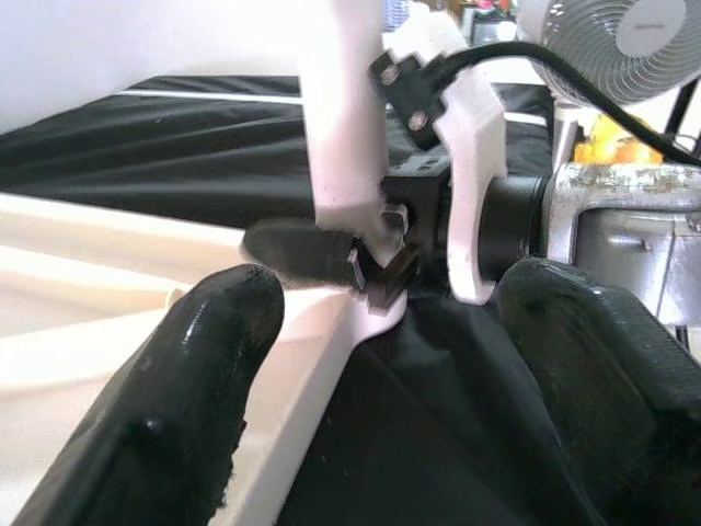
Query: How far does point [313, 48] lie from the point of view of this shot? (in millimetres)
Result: 164 millimetres
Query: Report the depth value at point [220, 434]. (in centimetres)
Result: 6.6 centimetres
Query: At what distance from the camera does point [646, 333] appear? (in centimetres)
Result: 6.4 centimetres
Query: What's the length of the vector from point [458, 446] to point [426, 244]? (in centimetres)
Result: 9.0 centimetres
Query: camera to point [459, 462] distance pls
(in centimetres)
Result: 18.7 centimetres
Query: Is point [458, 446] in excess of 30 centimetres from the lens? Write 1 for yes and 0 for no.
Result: 0
